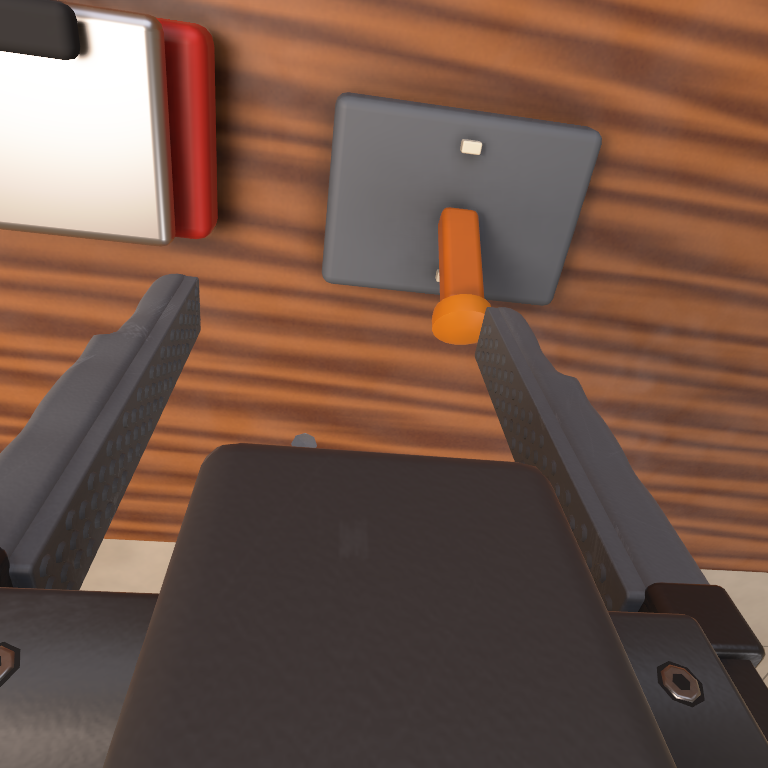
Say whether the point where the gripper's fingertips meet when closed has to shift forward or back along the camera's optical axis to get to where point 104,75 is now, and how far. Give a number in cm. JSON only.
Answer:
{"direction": "forward", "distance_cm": 7.9}

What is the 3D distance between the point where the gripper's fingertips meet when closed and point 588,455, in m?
0.083

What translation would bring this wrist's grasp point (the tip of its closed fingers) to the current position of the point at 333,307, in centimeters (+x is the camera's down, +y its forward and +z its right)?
(-2.9, 19.7, -2.0)

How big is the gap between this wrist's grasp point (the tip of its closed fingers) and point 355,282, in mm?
170

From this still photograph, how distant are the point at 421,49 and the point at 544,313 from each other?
17.1cm

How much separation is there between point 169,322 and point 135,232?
0.176 metres

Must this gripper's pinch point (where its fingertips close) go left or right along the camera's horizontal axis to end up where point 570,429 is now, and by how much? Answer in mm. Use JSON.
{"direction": "right", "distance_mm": 49}

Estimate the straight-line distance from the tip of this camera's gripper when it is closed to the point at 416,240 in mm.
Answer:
168

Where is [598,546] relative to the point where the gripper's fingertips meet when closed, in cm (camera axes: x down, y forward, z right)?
(4.5, -7.4, 4.6)

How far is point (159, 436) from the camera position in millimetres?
411

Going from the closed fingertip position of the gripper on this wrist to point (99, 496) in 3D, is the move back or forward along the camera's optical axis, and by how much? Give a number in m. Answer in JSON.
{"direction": "back", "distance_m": 0.073}

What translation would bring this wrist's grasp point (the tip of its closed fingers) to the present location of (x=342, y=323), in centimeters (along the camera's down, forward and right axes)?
(-2.0, 20.3, -1.5)

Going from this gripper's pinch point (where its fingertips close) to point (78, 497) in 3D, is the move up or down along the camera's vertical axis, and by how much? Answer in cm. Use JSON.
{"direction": "down", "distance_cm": 3.6}

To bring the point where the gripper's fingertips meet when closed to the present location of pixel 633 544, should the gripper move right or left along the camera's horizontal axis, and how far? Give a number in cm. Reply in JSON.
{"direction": "right", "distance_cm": 5.1}

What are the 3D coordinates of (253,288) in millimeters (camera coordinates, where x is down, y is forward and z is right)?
(-59, 354, -80)

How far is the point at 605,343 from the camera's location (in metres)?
0.389

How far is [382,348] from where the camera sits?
382 mm

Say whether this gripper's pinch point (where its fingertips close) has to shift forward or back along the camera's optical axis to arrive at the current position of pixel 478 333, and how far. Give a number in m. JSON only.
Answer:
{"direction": "forward", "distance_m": 0.106}

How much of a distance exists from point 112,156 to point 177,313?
17.0 centimetres

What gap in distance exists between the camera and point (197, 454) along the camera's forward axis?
0.421m
